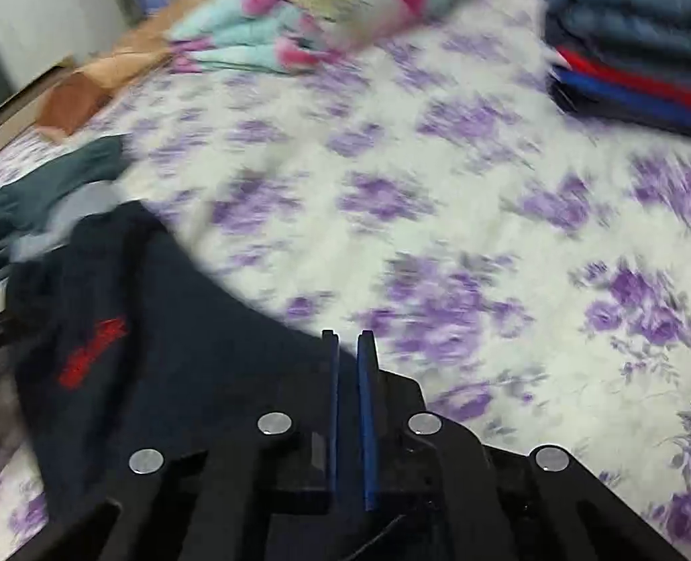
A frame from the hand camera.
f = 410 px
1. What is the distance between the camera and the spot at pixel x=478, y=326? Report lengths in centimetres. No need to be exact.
Looks like 17 centimetres.
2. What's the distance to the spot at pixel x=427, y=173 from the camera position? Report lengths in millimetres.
About 247 millimetres.
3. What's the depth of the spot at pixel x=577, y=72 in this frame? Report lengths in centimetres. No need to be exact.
The camera is 23 centimetres from the spot at pixel x=577, y=72.
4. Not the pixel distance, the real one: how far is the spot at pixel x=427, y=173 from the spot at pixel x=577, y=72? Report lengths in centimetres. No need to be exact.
Roughly 14 centimetres.
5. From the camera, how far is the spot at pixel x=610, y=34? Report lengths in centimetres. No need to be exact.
Its depth is about 19 centimetres.
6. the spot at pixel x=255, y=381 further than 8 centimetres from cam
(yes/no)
Yes.
